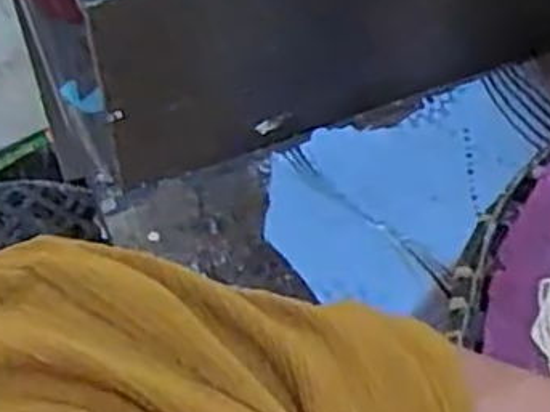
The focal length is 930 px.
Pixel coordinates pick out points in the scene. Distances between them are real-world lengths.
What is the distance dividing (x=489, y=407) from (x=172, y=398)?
0.530ft

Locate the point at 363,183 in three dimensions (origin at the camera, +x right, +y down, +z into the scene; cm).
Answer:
(7.9, -2.1, 83.8)

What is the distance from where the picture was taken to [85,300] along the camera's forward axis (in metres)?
0.269

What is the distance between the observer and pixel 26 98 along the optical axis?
1.604 meters

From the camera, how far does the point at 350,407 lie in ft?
0.975

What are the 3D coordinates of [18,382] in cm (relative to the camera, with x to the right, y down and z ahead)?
(-6.5, 4.4, 24.0)

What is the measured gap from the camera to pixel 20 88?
1586 mm

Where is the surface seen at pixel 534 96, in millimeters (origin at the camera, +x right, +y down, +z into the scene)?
(254, -107, 899)

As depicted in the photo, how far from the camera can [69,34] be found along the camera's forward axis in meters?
0.941

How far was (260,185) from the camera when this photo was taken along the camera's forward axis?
0.817 m

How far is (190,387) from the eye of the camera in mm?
267

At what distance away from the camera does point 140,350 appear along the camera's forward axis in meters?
0.269

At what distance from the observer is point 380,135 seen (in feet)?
2.833
